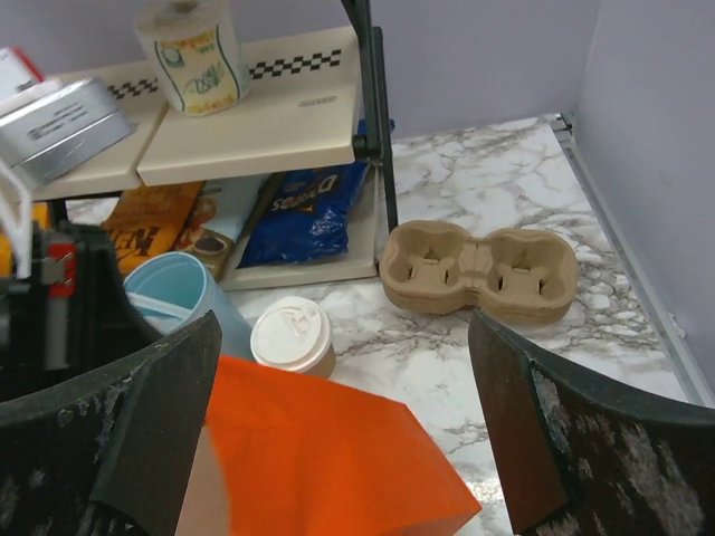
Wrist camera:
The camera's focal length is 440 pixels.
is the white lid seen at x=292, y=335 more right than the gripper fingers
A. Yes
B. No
B
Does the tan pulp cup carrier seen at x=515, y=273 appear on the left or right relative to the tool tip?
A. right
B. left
A
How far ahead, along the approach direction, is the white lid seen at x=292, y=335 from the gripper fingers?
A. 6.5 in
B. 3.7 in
A
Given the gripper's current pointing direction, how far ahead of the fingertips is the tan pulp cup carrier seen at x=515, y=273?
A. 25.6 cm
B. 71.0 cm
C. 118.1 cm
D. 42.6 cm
A
